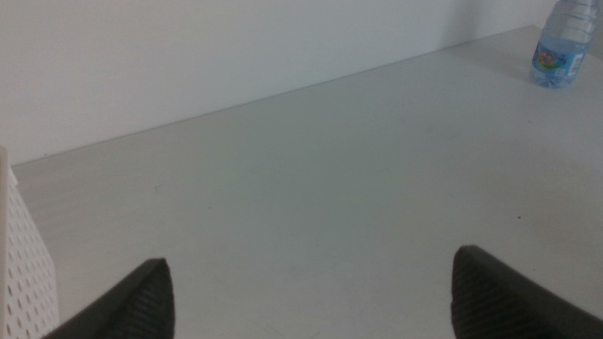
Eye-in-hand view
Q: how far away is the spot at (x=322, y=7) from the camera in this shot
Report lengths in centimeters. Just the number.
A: 64.6
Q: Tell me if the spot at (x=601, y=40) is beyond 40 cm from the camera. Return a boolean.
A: true
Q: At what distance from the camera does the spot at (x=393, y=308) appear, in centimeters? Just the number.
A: 43.4
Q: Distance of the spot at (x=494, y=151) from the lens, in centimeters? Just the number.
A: 59.2
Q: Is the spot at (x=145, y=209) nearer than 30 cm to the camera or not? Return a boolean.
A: false
